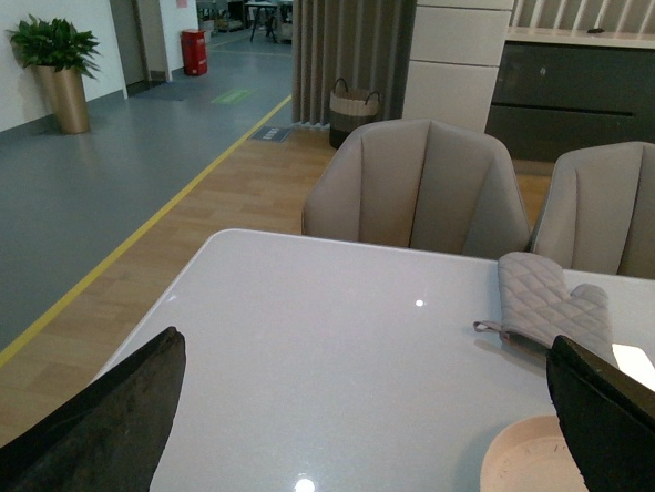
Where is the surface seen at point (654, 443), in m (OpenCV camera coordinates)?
(0.053, 0.032, 0.071)

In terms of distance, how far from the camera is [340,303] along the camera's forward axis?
2.236ft

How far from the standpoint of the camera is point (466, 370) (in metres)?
0.561

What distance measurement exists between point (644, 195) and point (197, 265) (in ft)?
2.793

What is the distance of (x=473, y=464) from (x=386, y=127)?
2.095 ft

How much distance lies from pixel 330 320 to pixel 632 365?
0.404 m

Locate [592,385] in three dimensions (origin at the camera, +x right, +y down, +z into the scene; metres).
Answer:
(0.051, 0.027, 0.084)

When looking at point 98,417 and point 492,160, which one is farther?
point 492,160

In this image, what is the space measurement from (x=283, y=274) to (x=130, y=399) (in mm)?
676

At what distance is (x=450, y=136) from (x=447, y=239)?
21.0 cm

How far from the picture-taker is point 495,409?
50.7cm

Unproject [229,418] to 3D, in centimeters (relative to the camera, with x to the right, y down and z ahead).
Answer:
(-10.9, 19.3, 48.9)

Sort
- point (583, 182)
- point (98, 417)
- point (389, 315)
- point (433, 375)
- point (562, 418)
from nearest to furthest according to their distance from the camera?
point (98, 417) < point (562, 418) < point (433, 375) < point (389, 315) < point (583, 182)

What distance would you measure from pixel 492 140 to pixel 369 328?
1.582 ft

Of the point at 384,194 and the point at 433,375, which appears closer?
the point at 433,375

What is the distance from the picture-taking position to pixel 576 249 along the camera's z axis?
2.880 feet

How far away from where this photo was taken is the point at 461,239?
3.026ft

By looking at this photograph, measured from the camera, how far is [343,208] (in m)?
0.902

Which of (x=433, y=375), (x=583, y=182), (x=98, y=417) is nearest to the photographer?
(x=98, y=417)

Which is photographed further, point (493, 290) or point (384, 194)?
point (384, 194)

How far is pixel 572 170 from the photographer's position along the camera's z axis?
857mm

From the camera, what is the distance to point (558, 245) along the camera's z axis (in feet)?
2.743

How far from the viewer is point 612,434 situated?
79 mm
